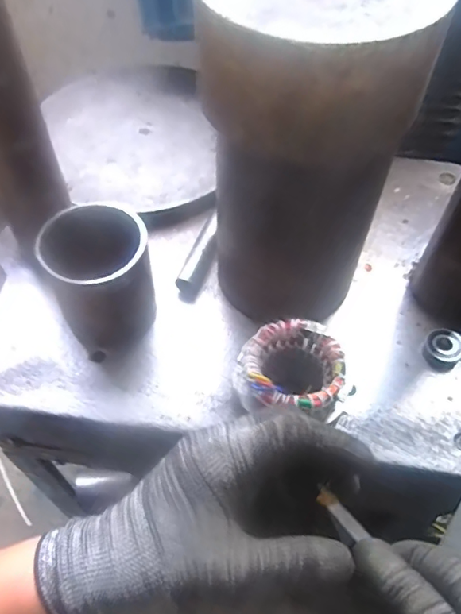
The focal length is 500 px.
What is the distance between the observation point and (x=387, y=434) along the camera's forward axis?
408mm

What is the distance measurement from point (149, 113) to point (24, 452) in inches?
15.87

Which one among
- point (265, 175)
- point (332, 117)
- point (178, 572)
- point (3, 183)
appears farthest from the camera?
point (3, 183)

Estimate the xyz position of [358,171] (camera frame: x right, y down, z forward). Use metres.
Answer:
(0.083, -0.085, 0.346)

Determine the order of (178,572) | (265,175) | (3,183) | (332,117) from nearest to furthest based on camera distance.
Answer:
(178,572) → (332,117) → (265,175) → (3,183)

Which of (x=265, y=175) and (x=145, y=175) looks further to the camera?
(x=145, y=175)

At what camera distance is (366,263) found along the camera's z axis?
51.8cm

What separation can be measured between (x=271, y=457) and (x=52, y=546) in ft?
0.406

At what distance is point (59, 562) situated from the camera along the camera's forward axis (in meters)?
0.233

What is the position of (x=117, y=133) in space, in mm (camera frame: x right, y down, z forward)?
(-127, -190, 591)

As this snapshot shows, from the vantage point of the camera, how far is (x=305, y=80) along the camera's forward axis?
28.0 cm

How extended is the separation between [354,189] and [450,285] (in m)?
0.149

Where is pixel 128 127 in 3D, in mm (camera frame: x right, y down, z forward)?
(-115, -197, 595)

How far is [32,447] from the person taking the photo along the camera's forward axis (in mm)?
480

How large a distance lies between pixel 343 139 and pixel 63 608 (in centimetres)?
29.5

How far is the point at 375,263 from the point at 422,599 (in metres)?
0.351

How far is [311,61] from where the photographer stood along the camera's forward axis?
273 millimetres

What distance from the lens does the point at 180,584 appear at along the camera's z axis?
215 mm

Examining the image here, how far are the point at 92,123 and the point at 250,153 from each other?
34.0cm

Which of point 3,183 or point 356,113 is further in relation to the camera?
point 3,183

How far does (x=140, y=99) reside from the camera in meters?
0.628

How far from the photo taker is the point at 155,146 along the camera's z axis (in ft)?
1.885

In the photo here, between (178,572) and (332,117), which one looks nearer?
(178,572)
